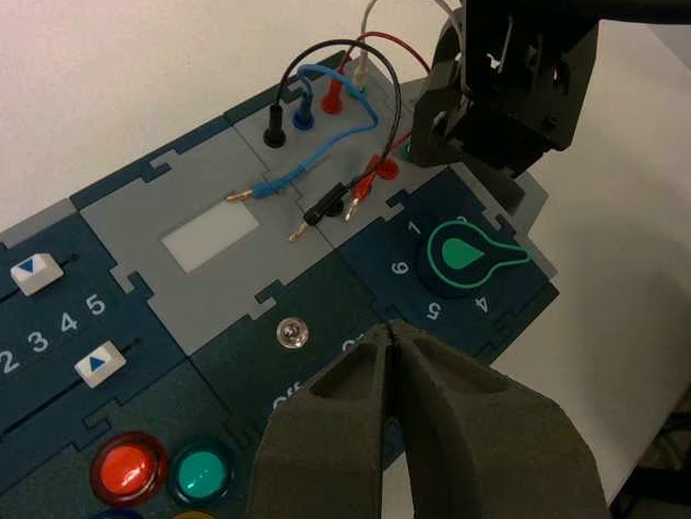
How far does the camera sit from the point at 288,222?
0.907ft

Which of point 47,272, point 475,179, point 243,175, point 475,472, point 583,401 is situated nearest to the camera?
point 475,472

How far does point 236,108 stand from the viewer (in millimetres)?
293

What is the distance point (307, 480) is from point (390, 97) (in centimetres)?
28.8

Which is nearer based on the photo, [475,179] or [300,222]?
[300,222]

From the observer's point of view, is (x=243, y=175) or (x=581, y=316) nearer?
(x=243, y=175)

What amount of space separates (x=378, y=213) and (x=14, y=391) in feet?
0.68

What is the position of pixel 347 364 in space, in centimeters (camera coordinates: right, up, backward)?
(0.1, -2.3, -10.5)

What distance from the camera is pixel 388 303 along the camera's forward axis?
0.27m

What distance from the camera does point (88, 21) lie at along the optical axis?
1.281ft

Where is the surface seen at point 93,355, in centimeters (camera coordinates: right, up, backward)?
(-12.1, -4.6, -22.9)

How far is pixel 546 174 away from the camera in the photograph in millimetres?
432

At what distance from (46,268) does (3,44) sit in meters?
0.25

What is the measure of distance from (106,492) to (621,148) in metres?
0.50

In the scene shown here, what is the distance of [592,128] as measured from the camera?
0.46m

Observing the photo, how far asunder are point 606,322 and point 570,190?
0.12m

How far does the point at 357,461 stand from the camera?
0.231 ft

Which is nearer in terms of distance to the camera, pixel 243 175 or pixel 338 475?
pixel 338 475

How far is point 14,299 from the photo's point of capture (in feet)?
0.77

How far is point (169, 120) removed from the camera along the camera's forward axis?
0.38m

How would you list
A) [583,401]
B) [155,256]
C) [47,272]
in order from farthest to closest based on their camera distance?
[583,401] → [155,256] → [47,272]

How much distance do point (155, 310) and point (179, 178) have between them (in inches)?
3.04

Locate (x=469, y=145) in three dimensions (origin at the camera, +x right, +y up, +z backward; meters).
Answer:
(0.049, 0.045, -0.184)
